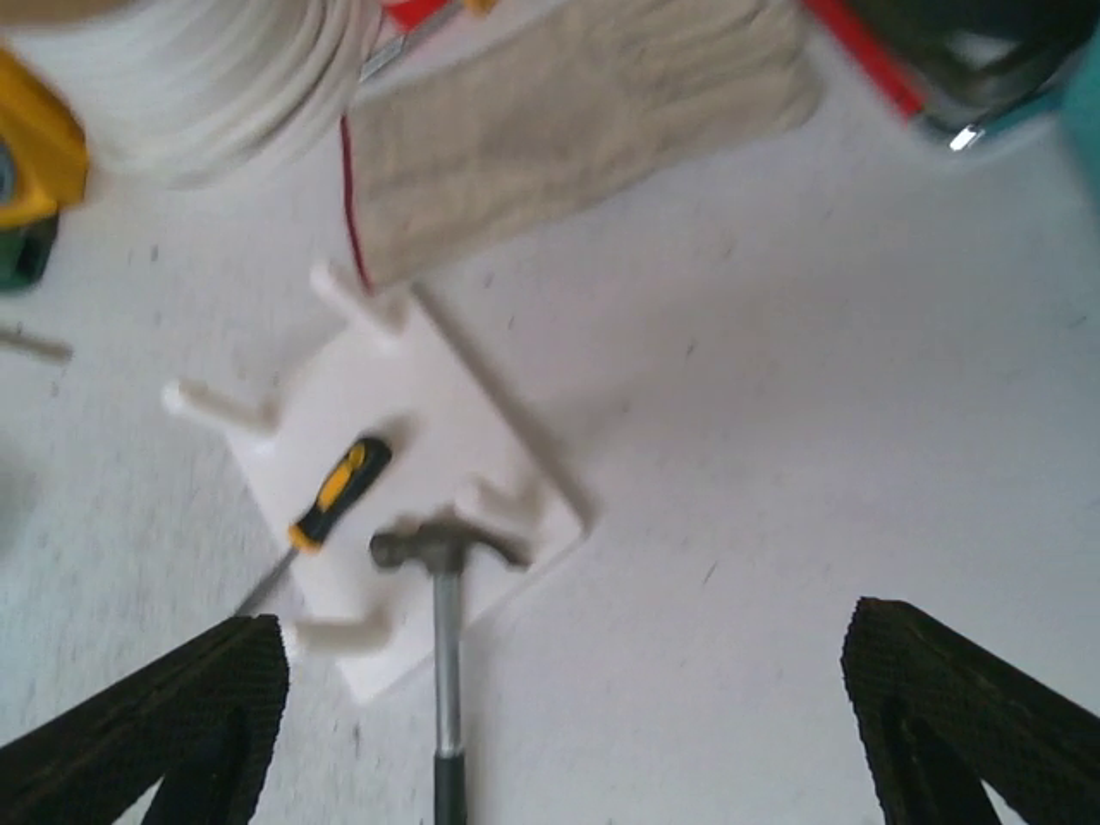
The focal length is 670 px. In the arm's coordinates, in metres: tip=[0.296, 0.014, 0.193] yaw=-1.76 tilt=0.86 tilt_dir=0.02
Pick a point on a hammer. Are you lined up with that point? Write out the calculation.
Hammer: pixel (440, 593)
Going straight down, the gripper lands at: (667, 655)
Error right in the picture ≈ -0.090 m
Error up in the picture ≈ 0.024 m
Picture right, in the arm's axes = (cos(yaw), sin(yaw)) = (cos(-1.76), sin(-1.76)) = (-0.188, -0.982)
Picture up, in the arm's axes = (-sin(yaw), cos(yaw)) = (0.982, -0.188)
Move = error right * picture right + error up * picture up = -0.090 * (-0.188, -0.982) + 0.024 * (0.982, -0.188) = (0.040, 0.084) m
Target = tip + move = (0.296, 0.014) + (0.040, 0.084) = (0.336, 0.098) m
Distance to move = sqrt(0.040^2 + 0.084^2) = 0.093 m
Lined up (within 0.02 m)? 0.093 >= 0.02, so no
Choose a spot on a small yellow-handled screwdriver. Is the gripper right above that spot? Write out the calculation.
Small yellow-handled screwdriver: pixel (332, 494)
Going straight down, the gripper lands at: (667, 655)
Error right in the picture ≈ -0.137 m
Error up in the picture ≈ 0.065 m
Picture right, in the arm's axes = (cos(yaw), sin(yaw)) = (cos(-1.76), sin(-1.76)) = (-0.188, -0.982)
Picture up, in the arm's axes = (-sin(yaw), cos(yaw)) = (0.982, -0.188)
Move = error right * picture right + error up * picture up = -0.137 * (-0.188, -0.982) + 0.065 * (0.982, -0.188) = (0.090, 0.122) m
Target = tip + move = (0.296, 0.014) + (0.090, 0.122) = (0.386, 0.136) m
Distance to move = sqrt(0.090^2 + 0.122^2) = 0.152 m
Lined up (within 0.02 m)? 0.152 >= 0.02, so no
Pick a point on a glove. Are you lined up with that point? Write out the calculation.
Glove: pixel (568, 129)
Going straight down, the gripper lands at: (667, 655)
Error right in the picture ≈ -0.031 m
Error up in the picture ≈ 0.245 m
Picture right, in the arm's axes = (cos(yaw), sin(yaw)) = (cos(-1.76), sin(-1.76)) = (-0.188, -0.982)
Picture up, in the arm's axes = (-sin(yaw), cos(yaw)) = (0.982, -0.188)
Move = error right * picture right + error up * picture up = -0.031 * (-0.188, -0.982) + 0.245 * (0.982, -0.188) = (0.246, -0.016) m
Target = tip + move = (0.296, 0.014) + (0.246, -0.016) = (0.542, -0.002) m
Distance to move = sqrt(0.246^2 + (-0.016)^2) = 0.247 m
Lined up (within 0.02 m)? 0.247 >= 0.02, so no
